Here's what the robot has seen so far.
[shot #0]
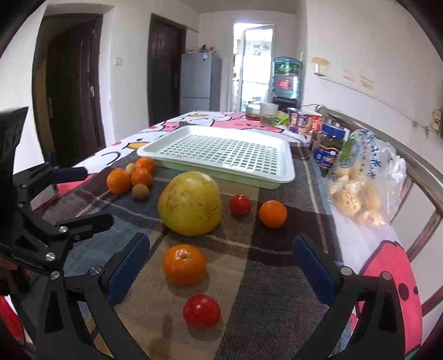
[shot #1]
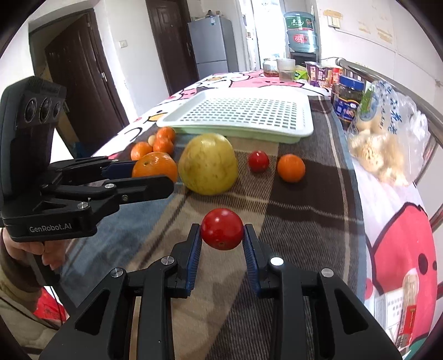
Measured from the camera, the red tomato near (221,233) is 10.5 centimeters away.
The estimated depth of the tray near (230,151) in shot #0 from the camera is 40.7 centimeters.
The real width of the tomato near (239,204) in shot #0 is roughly 2.9 centimeters.
